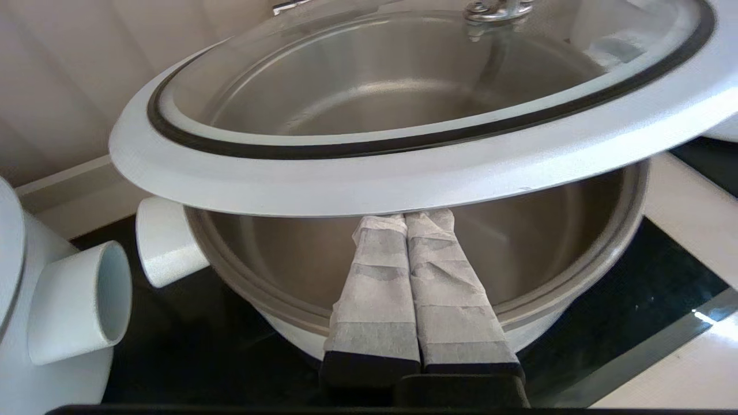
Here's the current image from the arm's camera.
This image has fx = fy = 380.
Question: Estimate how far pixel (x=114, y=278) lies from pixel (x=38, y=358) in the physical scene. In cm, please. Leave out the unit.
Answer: 6

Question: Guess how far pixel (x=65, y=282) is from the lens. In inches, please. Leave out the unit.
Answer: 9

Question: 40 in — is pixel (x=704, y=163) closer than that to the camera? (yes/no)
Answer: yes

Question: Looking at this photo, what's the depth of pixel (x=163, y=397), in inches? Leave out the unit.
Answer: 11

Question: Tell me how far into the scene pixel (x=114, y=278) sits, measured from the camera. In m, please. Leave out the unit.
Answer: 0.26

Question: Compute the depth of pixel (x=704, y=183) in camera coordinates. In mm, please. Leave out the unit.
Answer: 377

